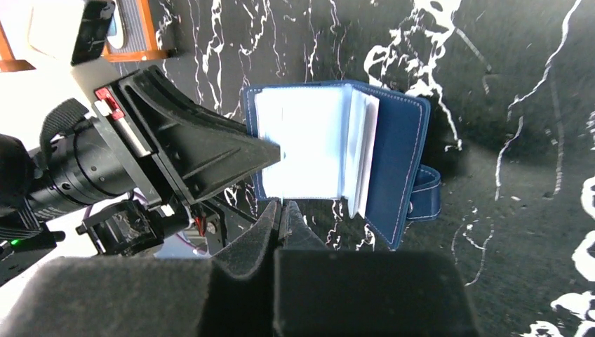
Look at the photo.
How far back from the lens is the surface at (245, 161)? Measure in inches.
9.5 in.
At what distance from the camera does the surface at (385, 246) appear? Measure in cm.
The depth is 26.6 cm.
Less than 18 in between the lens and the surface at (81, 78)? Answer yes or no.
yes
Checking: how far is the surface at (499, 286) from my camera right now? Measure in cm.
Estimated at 21.0 cm.
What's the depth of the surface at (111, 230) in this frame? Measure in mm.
Maybe 405 mm.
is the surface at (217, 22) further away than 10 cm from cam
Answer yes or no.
yes
